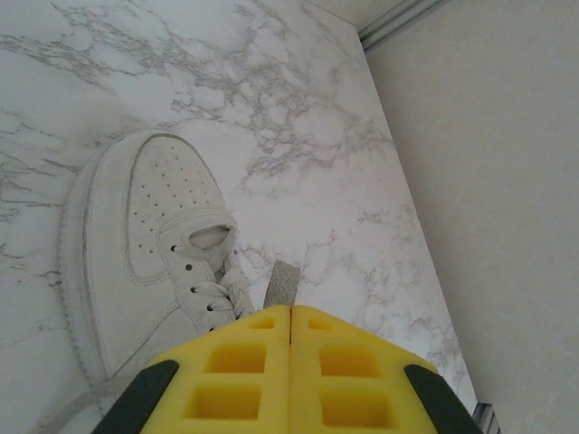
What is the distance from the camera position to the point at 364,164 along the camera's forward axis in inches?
20.86

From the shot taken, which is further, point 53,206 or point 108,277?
point 53,206

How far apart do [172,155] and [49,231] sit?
8.6cm

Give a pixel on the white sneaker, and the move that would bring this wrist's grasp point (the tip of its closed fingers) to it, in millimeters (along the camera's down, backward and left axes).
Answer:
(145, 244), offset (-13, -104, 82)

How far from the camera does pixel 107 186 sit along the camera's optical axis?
21.0 cm

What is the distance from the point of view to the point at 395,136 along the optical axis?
0.686 meters

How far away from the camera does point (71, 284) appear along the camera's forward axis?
0.655ft

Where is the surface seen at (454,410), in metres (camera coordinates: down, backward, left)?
(0.029, -0.053, -0.025)

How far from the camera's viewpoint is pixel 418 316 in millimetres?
527

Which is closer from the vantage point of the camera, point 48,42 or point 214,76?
point 48,42

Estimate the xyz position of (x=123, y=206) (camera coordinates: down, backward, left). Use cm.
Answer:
(-0.5, -20.5, 9.6)

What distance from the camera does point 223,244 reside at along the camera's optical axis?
0.211 metres

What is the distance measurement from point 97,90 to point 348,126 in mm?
355

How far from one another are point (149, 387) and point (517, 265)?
2.207 feet

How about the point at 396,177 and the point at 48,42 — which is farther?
the point at 396,177

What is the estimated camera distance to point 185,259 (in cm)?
20.1

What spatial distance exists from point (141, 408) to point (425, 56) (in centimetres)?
71.4

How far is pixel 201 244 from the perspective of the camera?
0.686ft
